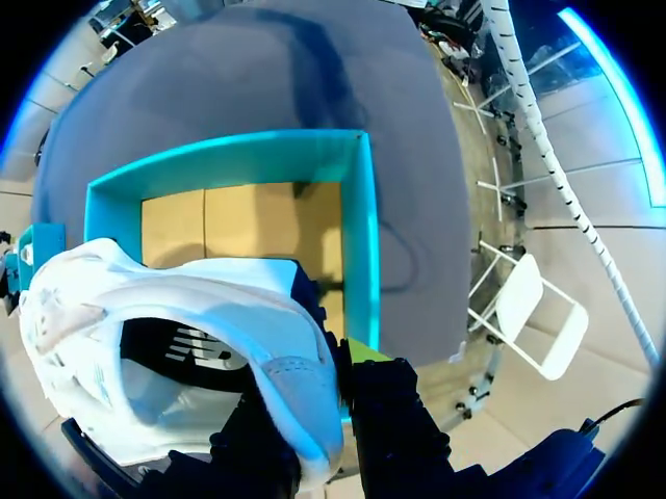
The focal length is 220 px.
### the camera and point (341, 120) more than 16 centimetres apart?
Yes.

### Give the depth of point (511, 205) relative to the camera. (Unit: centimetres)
Approx. 121.0 centimetres.

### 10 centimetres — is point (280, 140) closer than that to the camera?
No.

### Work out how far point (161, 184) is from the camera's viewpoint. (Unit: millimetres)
Approx. 233 millimetres.

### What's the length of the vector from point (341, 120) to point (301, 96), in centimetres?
Approx. 8.6 centimetres.

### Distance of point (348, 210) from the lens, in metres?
Approx. 0.270 metres.

